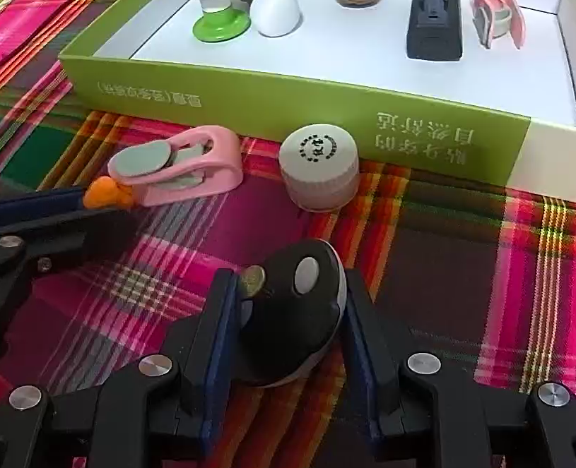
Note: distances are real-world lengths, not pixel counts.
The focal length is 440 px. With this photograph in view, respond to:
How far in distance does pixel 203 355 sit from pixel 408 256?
3.07 inches

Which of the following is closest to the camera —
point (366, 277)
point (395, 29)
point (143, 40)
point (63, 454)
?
point (63, 454)

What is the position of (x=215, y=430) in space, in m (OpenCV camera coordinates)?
(-0.013, 0.038, 0.076)

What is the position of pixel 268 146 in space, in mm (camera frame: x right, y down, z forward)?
(-8, -35, 170)

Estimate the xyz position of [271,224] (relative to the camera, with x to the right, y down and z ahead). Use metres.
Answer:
(-0.006, -0.003, 0.152)

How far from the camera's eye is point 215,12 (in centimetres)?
20.6

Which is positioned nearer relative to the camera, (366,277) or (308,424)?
(308,424)

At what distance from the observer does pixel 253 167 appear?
0.544ft

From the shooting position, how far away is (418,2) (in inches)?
7.14

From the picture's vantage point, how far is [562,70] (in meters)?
0.170

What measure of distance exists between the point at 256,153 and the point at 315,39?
0.081 meters

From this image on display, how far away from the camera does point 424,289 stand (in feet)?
0.428

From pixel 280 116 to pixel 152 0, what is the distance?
137mm

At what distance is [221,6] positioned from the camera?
20.3 cm

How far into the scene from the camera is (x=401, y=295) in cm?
13.1

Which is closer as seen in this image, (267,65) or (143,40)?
(267,65)

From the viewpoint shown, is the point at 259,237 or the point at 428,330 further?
the point at 259,237

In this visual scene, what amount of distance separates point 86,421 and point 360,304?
6.5 centimetres

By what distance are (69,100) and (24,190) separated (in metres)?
0.063

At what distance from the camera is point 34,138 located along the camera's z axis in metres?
0.200

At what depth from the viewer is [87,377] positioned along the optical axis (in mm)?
128

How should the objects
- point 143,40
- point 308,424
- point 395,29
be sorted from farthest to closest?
point 143,40
point 395,29
point 308,424

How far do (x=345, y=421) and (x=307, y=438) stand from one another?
0.038ft
